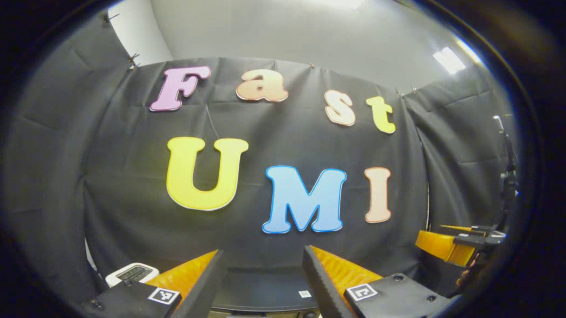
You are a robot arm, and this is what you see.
So how much further back is the point at (272,114) than the point at (296,244), then, in centimeters? Number only.
8.1
So how much further back is the point at (349,222) than the point at (290,276), then, in centimeters? Number only.
11.5
Estimate the distance that separates the point at (296,244) and the point at (290,276). (in centimeters) Number only.
13.5
Estimate the camera's range to the point at (383,107). (in centimeters) Number only.
66.1
the depth at the point at (277,103), in centimeters? Number only.
62.9
Give me the range from the camera to the point at (290,69). (in centimeters) Number only.
67.6
